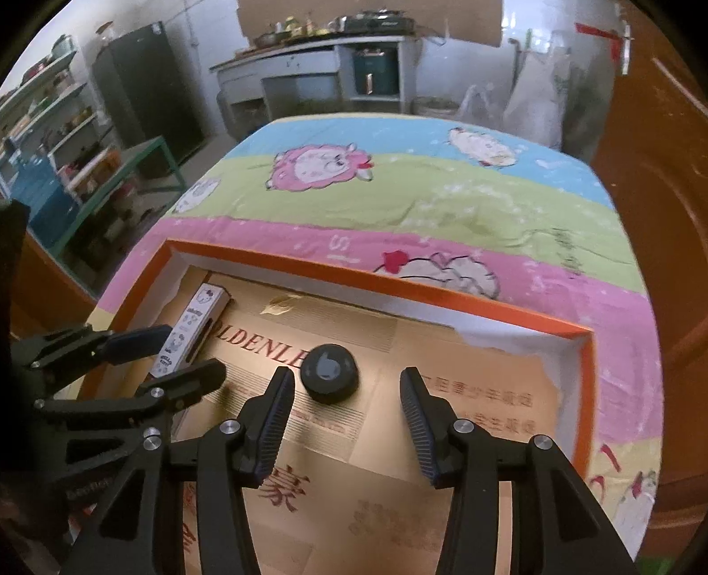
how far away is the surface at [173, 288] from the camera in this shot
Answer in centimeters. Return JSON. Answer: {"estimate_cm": 19.4}
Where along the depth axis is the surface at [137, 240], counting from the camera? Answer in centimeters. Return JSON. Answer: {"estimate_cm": 116.8}
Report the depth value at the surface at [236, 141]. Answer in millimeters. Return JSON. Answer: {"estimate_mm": 1978}
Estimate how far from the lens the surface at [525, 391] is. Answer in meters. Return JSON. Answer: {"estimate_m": 0.118}
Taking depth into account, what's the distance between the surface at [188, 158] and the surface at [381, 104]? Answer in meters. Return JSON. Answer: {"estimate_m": 1.853}
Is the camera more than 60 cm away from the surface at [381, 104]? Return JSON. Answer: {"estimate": true}
